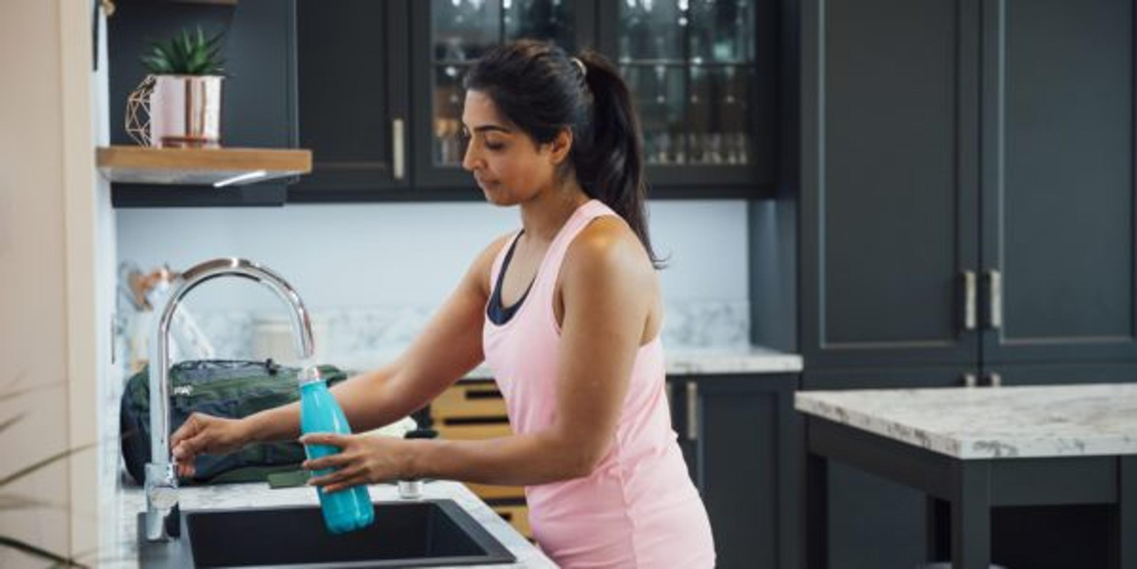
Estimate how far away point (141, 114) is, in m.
2.434
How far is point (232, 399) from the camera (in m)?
2.609
